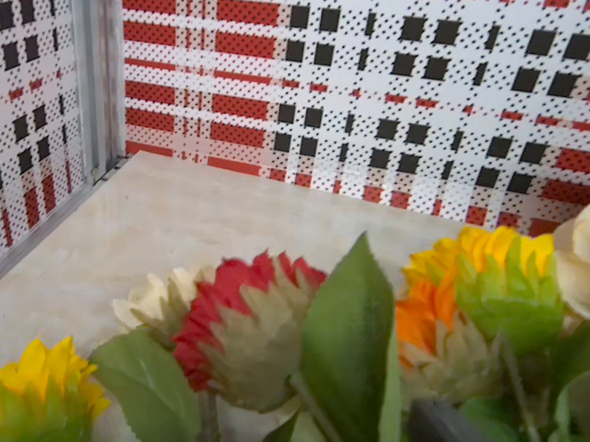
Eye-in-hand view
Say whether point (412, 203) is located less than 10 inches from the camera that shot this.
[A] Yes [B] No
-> [B] No
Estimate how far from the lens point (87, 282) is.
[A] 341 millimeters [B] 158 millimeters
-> [A] 341 millimeters
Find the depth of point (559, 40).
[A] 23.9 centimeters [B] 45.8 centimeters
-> [B] 45.8 centimeters
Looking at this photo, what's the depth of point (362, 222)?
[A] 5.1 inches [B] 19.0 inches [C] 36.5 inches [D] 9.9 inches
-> [B] 19.0 inches
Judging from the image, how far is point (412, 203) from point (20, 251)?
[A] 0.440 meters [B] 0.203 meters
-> [A] 0.440 meters
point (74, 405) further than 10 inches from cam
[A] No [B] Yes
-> [A] No
